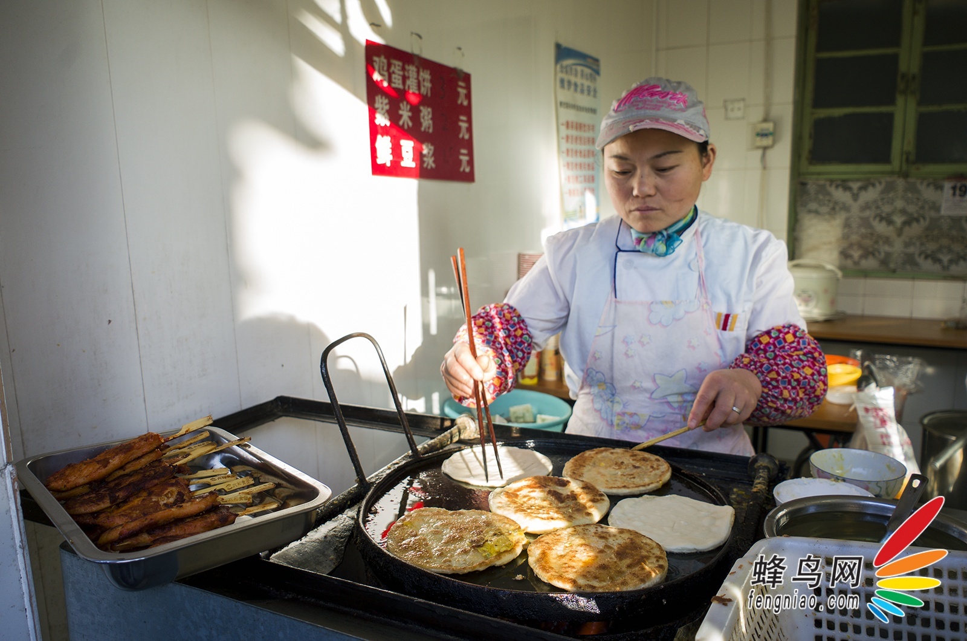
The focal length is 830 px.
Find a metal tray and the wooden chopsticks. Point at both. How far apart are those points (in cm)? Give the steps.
Metal tray: pixel (188, 547), depth ≈ 87.4 cm
Wooden chopsticks: pixel (473, 352), depth ≈ 134.7 cm
Offset across the image ≈ 35.1 cm
Depth offset = 134.7 - 87.4 = 47.3 cm
Straight-line distance = √(offset across the image² + depth offset²) = √(35.1² + 47.3²) = 58.9 cm
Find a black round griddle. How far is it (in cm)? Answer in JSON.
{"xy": [514, 576], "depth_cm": 107.0}
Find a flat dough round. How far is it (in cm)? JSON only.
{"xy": [454, 539], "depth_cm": 111.5}
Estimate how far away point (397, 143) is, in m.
1.952
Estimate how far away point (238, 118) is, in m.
1.489
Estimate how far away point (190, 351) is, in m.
1.417
